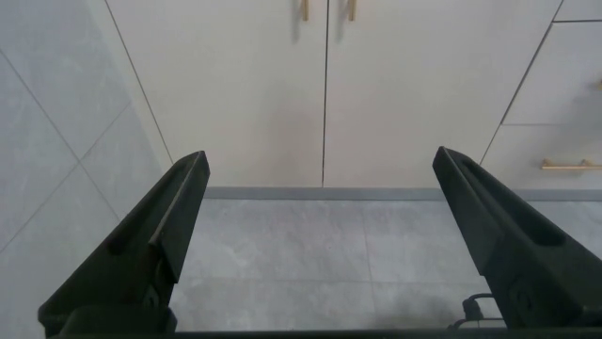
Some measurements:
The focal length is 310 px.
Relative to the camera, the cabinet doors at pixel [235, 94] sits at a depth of 26 inches.
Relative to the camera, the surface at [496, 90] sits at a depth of 25 inches.
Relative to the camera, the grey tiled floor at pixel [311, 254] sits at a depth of 34 inches.
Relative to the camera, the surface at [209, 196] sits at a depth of 40 inches.
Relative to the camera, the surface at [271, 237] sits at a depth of 36 inches.
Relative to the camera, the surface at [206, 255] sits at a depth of 34 inches.
